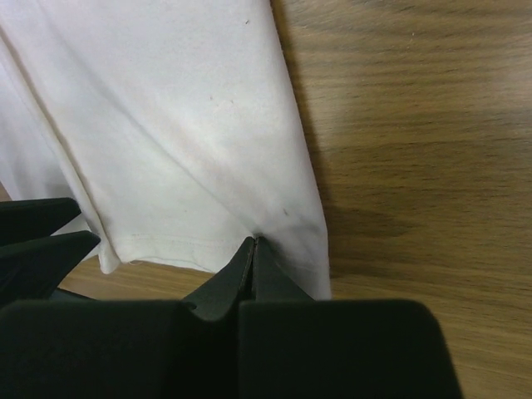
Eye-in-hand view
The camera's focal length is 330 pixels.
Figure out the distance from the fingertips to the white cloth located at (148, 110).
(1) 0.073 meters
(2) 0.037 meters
1
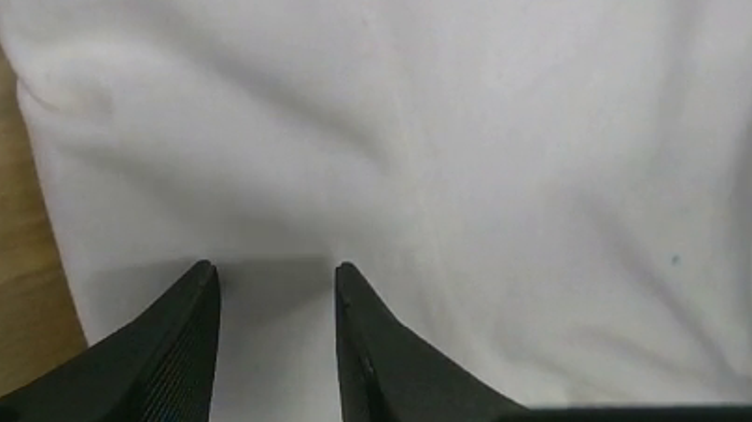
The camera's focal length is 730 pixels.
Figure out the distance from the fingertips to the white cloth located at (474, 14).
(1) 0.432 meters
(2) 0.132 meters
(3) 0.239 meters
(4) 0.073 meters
4
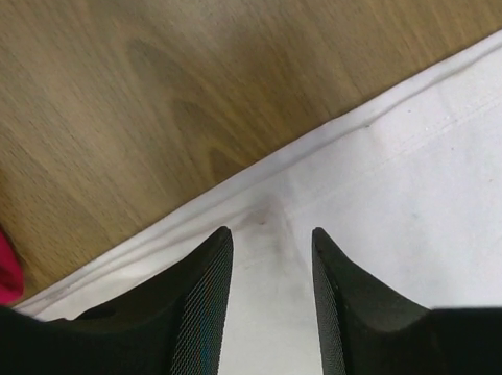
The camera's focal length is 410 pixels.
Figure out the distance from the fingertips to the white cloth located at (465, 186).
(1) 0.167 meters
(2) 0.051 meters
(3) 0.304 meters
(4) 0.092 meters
4
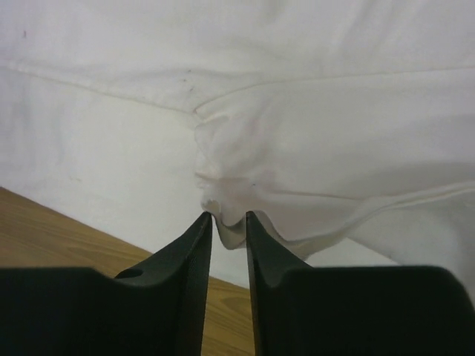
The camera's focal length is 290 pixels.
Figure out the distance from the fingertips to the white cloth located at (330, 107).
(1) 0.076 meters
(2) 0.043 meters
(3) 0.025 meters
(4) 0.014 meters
1
